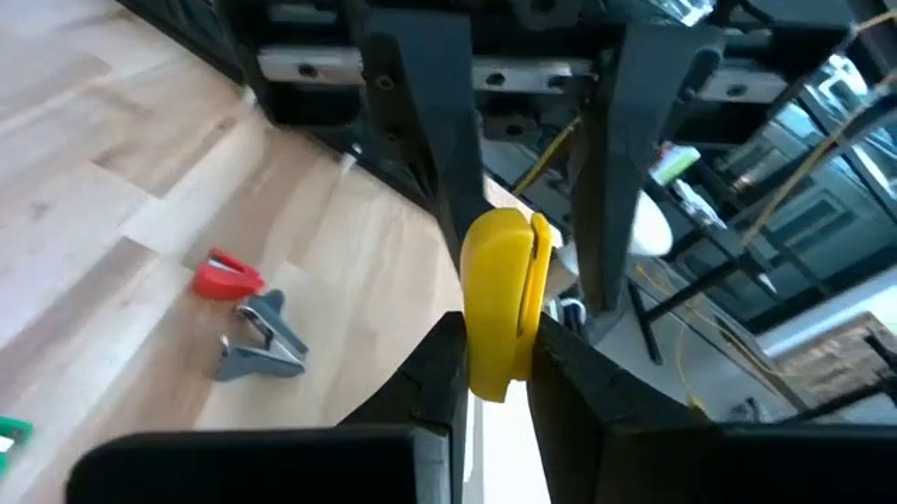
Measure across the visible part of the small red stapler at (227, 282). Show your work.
Physical span ≈ 2.7 cm
Edges: (219, 299), (239, 260)
Span in pixels = √((239 - 219)² + (299 - 260)²) = 44 px
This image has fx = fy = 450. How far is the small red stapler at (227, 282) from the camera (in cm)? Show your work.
Distance = focal length × physical span / span in pixels = 450 × 2.7 / 44 = 27.6 cm
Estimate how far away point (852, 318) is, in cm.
364.3
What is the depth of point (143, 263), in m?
0.27
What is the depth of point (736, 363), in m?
3.82
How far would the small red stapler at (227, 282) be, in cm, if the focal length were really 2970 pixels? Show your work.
Distance = focal length × physical span / span in pixels = 2970 × 2.7 / 44 = 182.3 cm
